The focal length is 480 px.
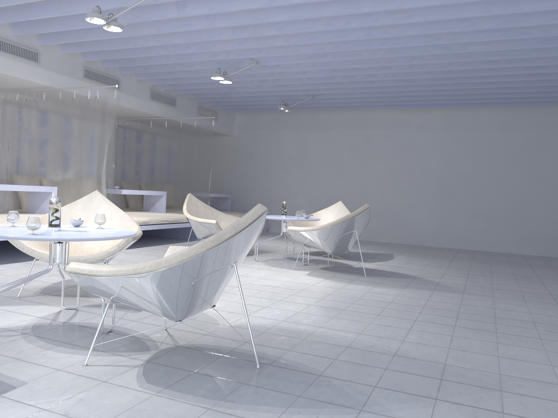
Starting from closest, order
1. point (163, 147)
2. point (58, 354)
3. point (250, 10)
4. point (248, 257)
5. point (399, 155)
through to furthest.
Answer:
point (58, 354)
point (250, 10)
point (248, 257)
point (163, 147)
point (399, 155)

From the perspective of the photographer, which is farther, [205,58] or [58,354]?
[205,58]

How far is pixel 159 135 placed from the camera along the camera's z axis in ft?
26.6

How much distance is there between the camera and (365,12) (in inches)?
168

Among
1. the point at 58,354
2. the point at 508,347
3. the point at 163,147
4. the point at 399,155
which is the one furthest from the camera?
the point at 399,155

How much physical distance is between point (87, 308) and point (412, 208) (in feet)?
22.8

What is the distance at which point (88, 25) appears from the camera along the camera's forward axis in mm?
5070

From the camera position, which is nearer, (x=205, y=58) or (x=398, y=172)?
(x=205, y=58)

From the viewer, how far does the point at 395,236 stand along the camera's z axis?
9.11m

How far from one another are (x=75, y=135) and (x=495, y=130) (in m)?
6.76

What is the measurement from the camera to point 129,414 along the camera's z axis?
1.71 meters

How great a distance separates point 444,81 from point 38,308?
227 inches

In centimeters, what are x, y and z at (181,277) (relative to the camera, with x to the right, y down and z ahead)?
(-41, 29, 201)

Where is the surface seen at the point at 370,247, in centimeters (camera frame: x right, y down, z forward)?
(151, 64, 797)

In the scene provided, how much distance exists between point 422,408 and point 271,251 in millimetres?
4949

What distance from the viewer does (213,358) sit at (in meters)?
2.32

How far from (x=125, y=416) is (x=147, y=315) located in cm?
136

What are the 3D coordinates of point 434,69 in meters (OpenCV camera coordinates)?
(1.94, -1.74, 6.04)

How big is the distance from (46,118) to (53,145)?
0.36 meters

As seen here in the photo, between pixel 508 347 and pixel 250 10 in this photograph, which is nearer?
pixel 508 347

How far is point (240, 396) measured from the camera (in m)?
1.91

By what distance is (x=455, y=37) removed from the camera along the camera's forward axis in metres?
4.96

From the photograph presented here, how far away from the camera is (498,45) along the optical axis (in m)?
5.12
